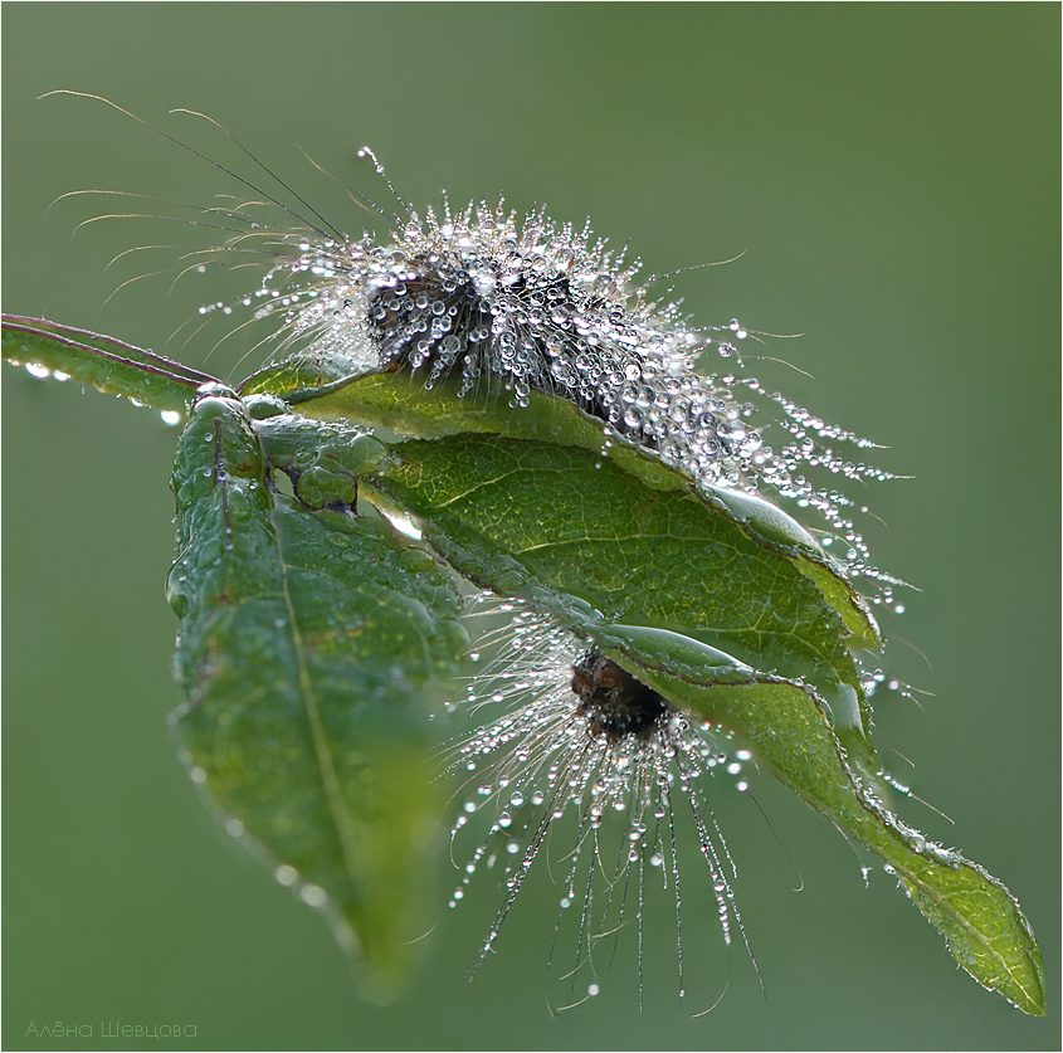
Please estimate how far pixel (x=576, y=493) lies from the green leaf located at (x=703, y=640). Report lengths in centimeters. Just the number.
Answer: 0.9
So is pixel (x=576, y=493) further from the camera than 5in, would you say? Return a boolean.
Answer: False
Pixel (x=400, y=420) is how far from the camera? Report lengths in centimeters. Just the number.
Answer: 6.7
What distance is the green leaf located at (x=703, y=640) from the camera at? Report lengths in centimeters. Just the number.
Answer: 6.4
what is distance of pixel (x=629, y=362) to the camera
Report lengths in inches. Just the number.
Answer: 2.9
